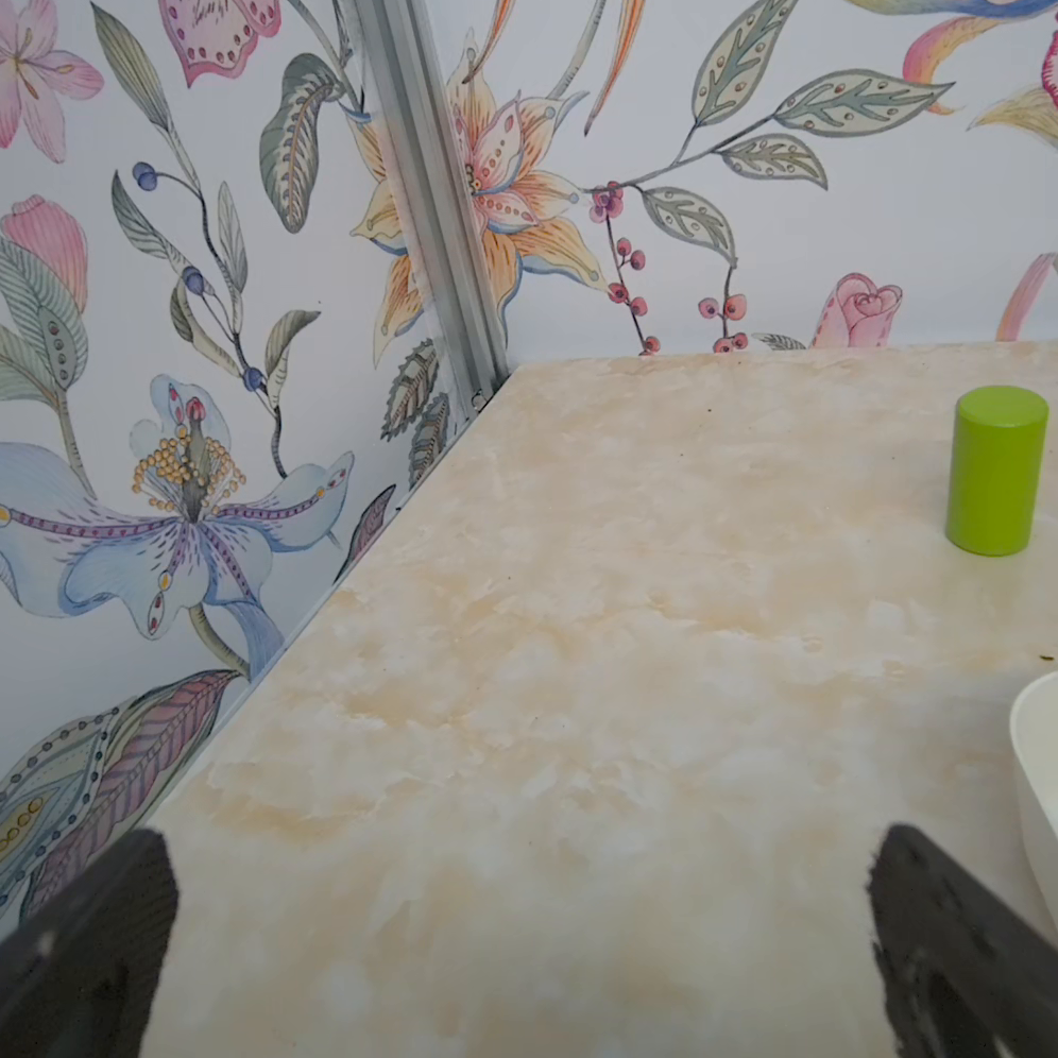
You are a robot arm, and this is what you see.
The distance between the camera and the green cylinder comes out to 26.1 cm.
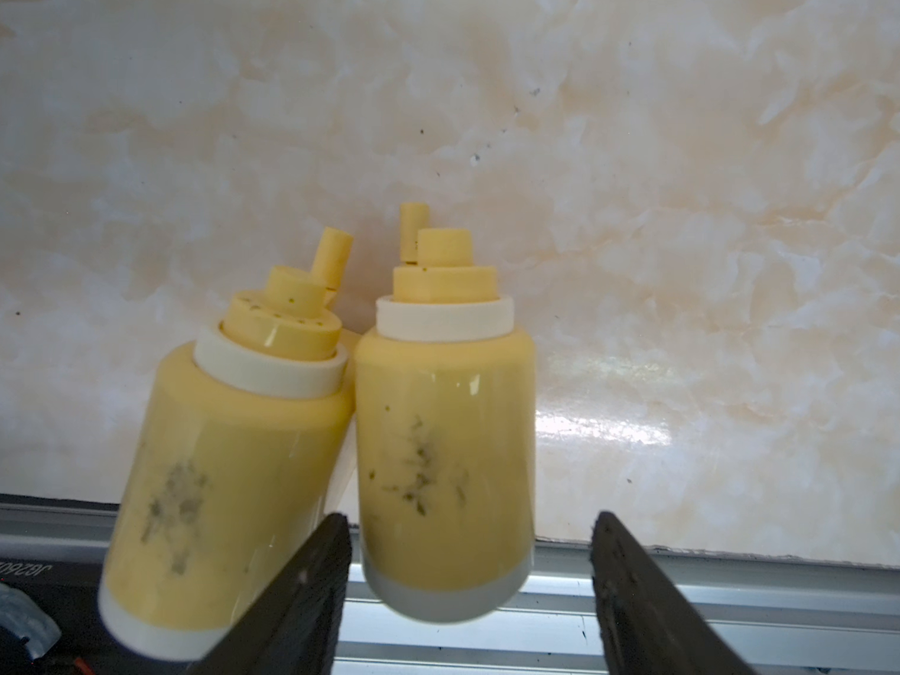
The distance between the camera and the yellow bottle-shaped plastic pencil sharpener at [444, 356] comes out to 8.7 cm.
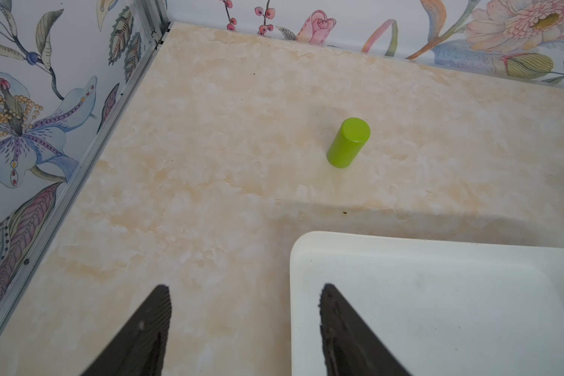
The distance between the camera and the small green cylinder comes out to 25.8 cm.
